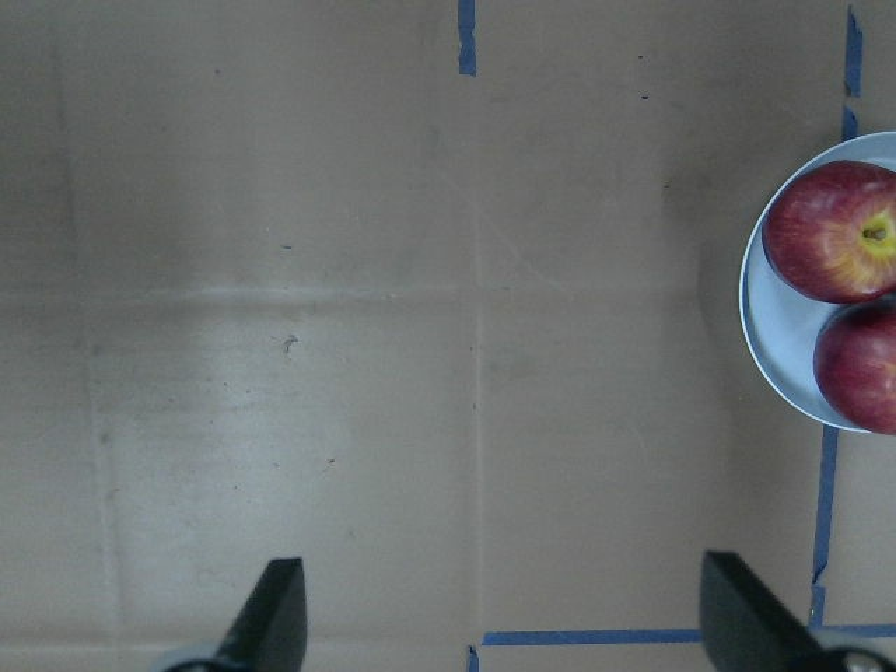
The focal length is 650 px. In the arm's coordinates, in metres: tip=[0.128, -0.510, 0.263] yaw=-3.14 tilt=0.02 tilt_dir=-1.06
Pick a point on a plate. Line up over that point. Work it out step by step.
Plate: pixel (781, 322)
Where the gripper would land: (474, 395)
Error right in the image ≈ 0.193 m
Error up in the image ≈ 0.045 m
Image right, in the arm's axes = (cos(yaw), sin(yaw)) = (cos(-3.14), sin(-3.14)) = (-1.000, -0.002)
Image up, in the arm's axes = (-sin(yaw), cos(yaw)) = (0.002, -1.000)
Move = error right × image right + error up × image up = 0.193 × (-1.000, -0.002) + 0.045 × (0.002, -1.000) = (-0.193, -0.045) m
Goal = tip + move = (0.128, -0.510) + (-0.193, -0.045) = (-0.065, -0.555) m
Distance to move = √((-0.193)² + (-0.045)²) = 0.198 m
Lined up to begin with (within 0.02 m)? 0.198 ≥ 0.02, so no
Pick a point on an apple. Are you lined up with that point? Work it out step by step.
Apple: pixel (829, 230)
Where the gripper would land: (474, 395)
Error right in the image ≈ 0.185 m
Error up in the image ≈ 0.097 m
Image right, in the arm's axes = (cos(yaw), sin(yaw)) = (cos(-3.14), sin(-3.14)) = (-1.000, -0.002)
Image up, in the arm's axes = (-sin(yaw), cos(yaw)) = (0.002, -1.000)
Move = error right × image right + error up × image up = 0.185 × (-1.000, -0.002) + 0.097 × (0.002, -1.000) = (-0.185, -0.097) m
Goal = tip + move = (0.128, -0.510) + (-0.185, -0.097) = (-0.057, -0.607) m
Distance to move = √((-0.185)² + (-0.097)²) = 0.209 m
Lined up (within 0.02 m)? 0.209 ≥ 0.02, so no
